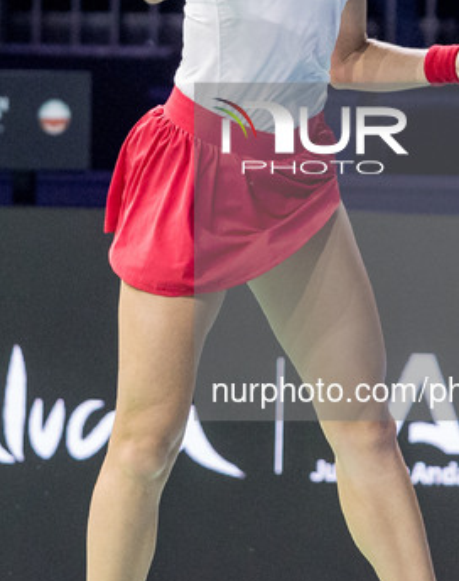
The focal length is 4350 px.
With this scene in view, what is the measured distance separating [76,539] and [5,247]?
0.80m

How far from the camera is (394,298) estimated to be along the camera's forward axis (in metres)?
11.2

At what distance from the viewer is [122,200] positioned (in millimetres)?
7576

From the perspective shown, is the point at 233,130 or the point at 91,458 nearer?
the point at 233,130

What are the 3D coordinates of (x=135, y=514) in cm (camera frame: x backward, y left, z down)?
(-730, 16, 37)

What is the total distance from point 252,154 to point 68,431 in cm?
418

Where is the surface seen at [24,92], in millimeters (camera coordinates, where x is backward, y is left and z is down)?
(-12562, 592, -573)

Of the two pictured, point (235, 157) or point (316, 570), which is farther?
point (316, 570)

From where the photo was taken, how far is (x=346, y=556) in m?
11.4

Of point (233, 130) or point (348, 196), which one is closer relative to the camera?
point (233, 130)

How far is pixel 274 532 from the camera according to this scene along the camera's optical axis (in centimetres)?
1141

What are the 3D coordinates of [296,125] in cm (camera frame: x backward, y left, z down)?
(-746, -11, -28)

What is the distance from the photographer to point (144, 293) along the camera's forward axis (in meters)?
7.23

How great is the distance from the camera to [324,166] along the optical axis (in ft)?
24.4

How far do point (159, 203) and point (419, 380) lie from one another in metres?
4.04

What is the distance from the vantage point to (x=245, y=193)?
7.34 meters

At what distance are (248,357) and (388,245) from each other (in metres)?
0.47

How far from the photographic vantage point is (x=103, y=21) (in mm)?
16801

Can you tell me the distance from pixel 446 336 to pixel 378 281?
232mm

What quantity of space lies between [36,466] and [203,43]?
4288mm

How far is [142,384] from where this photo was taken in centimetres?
720
